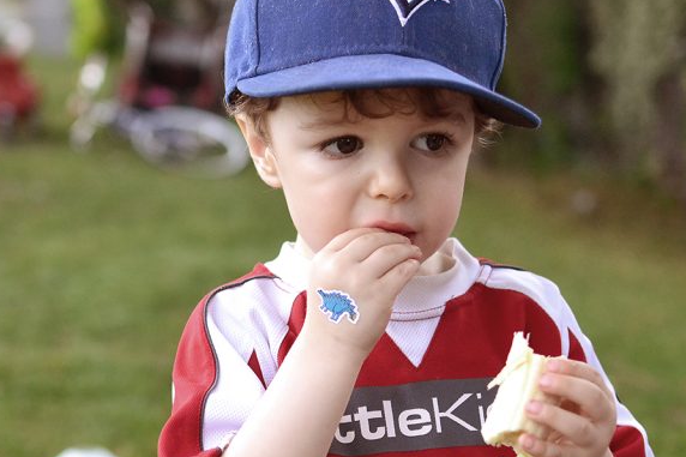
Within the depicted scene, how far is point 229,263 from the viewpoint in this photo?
7319 mm

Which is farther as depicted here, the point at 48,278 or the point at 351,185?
the point at 48,278

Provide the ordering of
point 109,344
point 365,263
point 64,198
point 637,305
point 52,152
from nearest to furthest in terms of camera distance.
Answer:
1. point 365,263
2. point 109,344
3. point 637,305
4. point 64,198
5. point 52,152

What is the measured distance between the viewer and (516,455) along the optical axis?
1643 mm

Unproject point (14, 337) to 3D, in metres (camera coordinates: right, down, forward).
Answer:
(-1.54, 0.51, 5.96)

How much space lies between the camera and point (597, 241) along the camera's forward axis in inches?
356

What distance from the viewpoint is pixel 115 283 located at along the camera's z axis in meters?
6.94

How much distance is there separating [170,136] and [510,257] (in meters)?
4.89

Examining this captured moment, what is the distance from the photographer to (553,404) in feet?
4.94

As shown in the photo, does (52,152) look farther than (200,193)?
Yes

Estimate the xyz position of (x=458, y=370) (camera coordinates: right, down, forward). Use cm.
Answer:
(15, 18, 166)

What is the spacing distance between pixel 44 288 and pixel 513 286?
549 cm

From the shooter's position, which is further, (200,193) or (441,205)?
(200,193)

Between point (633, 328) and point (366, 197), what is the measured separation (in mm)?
5124

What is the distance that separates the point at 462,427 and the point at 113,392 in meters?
3.73

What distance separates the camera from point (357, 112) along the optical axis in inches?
60.5

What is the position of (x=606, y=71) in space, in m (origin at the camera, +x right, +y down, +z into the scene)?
(2.32, -1.39, 11.55)

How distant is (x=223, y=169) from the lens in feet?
36.8

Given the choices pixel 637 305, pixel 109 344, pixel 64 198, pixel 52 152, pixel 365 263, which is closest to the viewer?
pixel 365 263

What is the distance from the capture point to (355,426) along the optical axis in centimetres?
161

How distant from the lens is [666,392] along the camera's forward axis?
17.8 feet

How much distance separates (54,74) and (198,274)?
17.4 metres

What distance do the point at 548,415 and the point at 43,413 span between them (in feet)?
12.3
